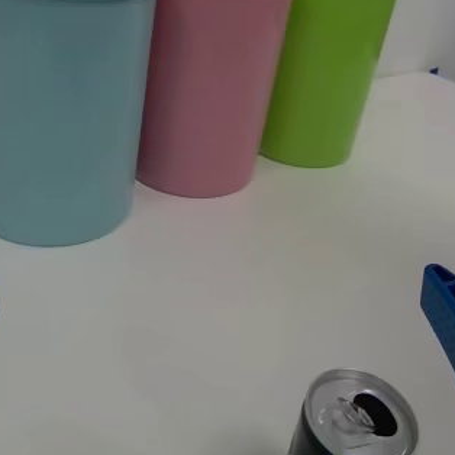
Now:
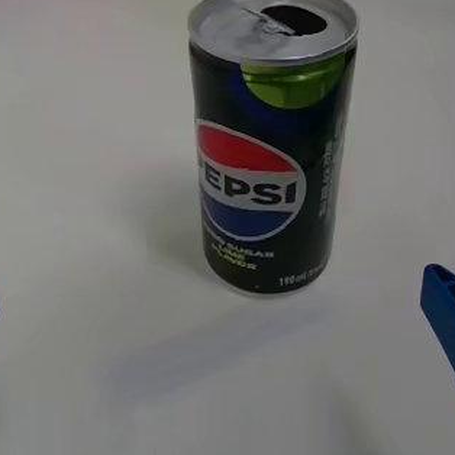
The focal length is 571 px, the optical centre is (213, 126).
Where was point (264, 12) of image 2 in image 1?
[357, 399]
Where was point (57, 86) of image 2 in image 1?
[182, 318]
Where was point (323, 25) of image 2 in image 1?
[395, 428]
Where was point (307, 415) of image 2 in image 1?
out of view
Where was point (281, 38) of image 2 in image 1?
[364, 433]
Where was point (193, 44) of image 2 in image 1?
[305, 416]
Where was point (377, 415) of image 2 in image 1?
out of view
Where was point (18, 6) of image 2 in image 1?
[164, 218]
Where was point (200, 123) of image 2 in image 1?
out of view
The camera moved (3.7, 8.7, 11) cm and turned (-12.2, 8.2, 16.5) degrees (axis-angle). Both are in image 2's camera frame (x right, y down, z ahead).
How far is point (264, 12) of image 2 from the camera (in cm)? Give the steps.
Match in image 1: (357, 399)
Lens distortion: small
With the camera's turn undone = (357, 399) rotated by (12.2, -8.2, -16.5) degrees = (315, 222)
Shift in y = 222 − 12 = 210 px
Pixels from centre = 222 − 126 = 96 px
Depth = (focal length × move down − pixels from centre × move ahead) / shift = (571 × 8.7 − 96 × 11) / 210 = (4967.7 − 1056) / 210 = 3911.7 / 210 = 18.6 cm
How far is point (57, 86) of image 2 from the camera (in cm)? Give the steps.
Match in image 1: (182, 318)
Lens distortion: small
With the camera's turn undone = (182, 318) rotated by (12.2, -8.2, -16.5) degrees = (140, 205)
Shift in y = 205 − 86 = 119 px
Pixels from centre = 205 − 126 = 79 px
Depth = (focal length × move down − pixels from centre × move ahead) / shift = (571 × 8.7 − 79 × 11) / 119 = (4967.7 − 869) / 119 = 4098.7 / 119 = 34.4 cm
